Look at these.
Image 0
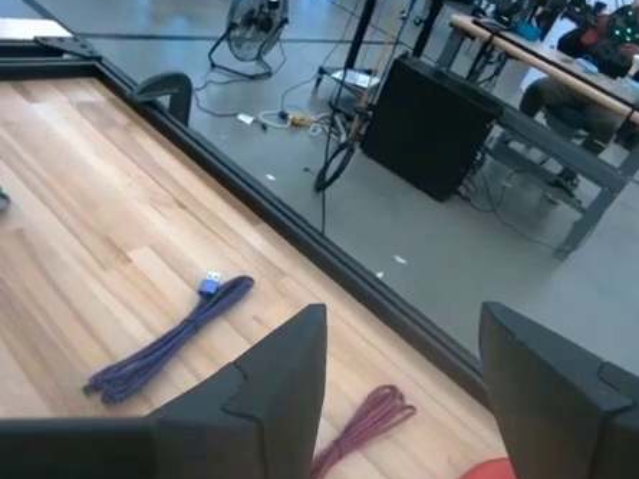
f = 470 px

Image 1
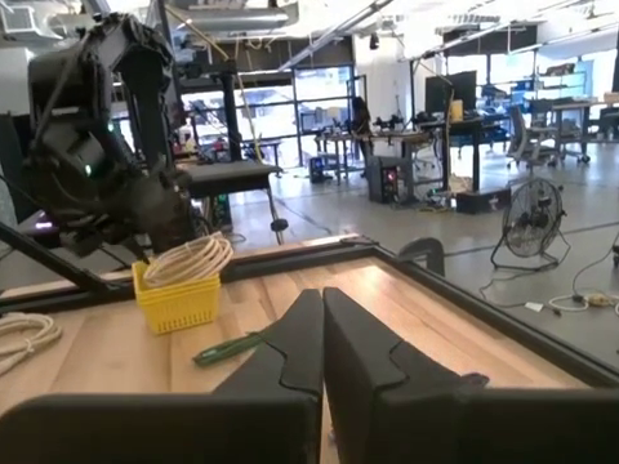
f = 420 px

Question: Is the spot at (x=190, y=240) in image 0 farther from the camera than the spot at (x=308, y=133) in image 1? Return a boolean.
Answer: false

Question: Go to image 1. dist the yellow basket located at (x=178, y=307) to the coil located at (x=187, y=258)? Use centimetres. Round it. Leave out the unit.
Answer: 7

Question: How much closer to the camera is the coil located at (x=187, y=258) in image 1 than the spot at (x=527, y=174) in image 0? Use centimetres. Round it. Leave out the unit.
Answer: 221

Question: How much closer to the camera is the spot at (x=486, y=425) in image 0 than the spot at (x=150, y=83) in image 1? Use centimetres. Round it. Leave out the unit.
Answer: 22

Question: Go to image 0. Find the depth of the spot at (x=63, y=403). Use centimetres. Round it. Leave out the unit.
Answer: 33

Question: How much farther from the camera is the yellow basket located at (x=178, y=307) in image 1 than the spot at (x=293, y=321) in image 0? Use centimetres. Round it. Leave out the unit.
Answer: 48

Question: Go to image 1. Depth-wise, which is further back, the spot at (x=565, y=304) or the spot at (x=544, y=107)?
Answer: spot at (x=544, y=107)

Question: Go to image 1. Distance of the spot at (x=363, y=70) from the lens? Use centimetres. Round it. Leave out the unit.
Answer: 541

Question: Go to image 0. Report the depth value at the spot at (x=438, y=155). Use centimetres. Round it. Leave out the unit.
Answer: 252

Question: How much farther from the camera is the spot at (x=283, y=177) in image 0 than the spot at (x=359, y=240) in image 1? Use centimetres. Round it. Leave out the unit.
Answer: 145

